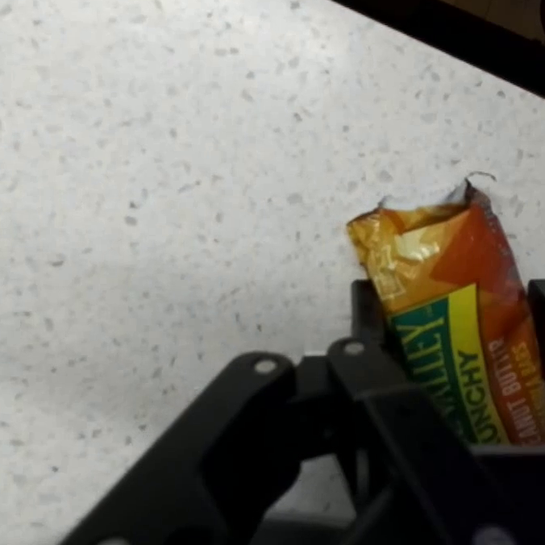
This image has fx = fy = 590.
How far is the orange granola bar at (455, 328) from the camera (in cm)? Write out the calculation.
Real size ≈ 3.6 cm
Edges: (401, 349), (527, 301)
Size in the image = √((527 - 401)² + (349 - 301)²) = 135 px
Distance = focal length × real size / size in the image = 590 × 3.6 / 135 = 15.7 cm
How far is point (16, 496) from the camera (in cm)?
17.2
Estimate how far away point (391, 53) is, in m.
0.169
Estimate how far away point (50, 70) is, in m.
0.160
